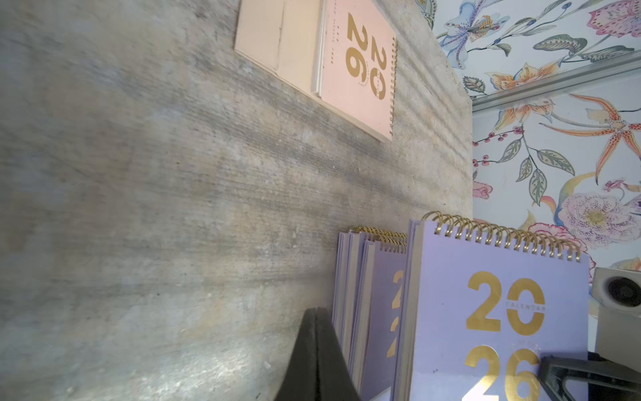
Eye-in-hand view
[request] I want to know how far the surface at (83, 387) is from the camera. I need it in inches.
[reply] 4.3in.
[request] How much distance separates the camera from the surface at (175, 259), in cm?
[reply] 13.8cm.
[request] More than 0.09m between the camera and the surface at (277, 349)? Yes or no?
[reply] Yes.
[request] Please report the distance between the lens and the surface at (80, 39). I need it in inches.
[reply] 4.5in.
